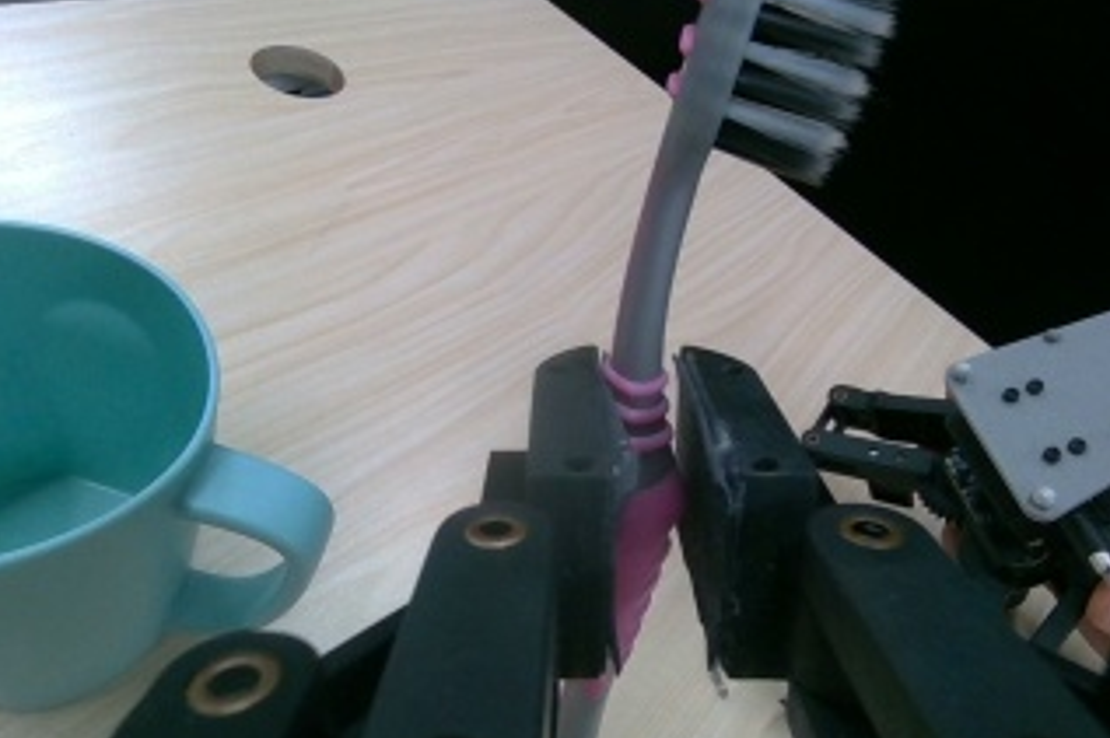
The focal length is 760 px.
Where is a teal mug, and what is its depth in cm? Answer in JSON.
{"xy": [33, 473], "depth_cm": 22.2}
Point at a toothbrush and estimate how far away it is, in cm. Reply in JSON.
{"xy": [782, 43], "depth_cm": 8.1}
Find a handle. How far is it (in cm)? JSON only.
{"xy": [250, 494], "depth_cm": 16.0}
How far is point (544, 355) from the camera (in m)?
0.344
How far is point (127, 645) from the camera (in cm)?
19.2
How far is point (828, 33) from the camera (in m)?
0.079
